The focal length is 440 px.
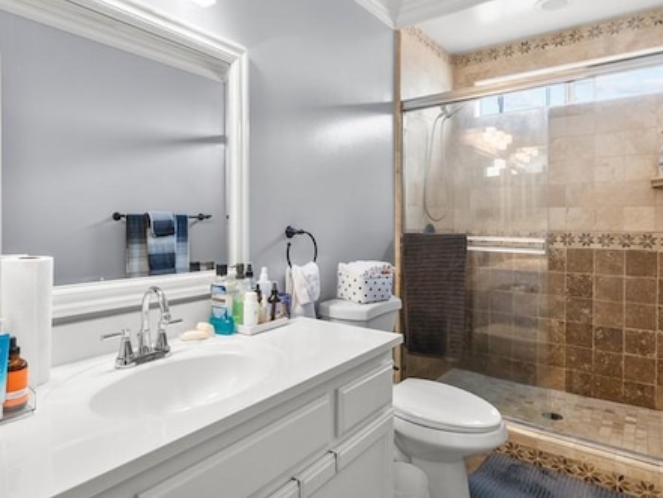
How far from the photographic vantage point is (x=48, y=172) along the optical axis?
1.14 m

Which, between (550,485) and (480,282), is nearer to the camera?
(550,485)

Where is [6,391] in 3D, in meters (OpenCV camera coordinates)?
(-0.61, 0.26, 0.83)

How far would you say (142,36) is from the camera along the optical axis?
52.6 inches

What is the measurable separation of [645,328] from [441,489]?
1.82 meters

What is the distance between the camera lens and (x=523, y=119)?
7.43ft

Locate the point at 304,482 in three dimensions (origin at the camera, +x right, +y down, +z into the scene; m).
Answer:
(-0.06, 0.54, 1.05)

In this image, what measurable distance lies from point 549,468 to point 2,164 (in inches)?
98.1

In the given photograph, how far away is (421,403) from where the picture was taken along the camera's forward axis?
1.88m

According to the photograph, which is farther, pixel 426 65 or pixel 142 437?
pixel 426 65

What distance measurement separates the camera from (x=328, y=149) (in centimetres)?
208

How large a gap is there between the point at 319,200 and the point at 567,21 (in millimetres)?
2080

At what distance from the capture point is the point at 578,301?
2936 mm

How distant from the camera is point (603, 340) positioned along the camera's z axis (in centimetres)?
287

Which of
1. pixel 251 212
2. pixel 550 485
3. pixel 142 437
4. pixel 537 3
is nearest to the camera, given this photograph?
pixel 142 437

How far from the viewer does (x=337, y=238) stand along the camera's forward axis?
7.11ft

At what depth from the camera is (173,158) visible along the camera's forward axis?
1434 mm

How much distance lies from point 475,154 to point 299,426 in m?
1.86

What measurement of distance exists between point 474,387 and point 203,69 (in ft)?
6.82

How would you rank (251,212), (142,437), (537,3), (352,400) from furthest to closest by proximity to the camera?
(537,3)
(251,212)
(352,400)
(142,437)

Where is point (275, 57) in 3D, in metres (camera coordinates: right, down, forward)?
(-0.23, -0.78, 1.78)

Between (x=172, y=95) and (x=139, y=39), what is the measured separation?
18 centimetres

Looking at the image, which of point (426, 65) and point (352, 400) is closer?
point (352, 400)
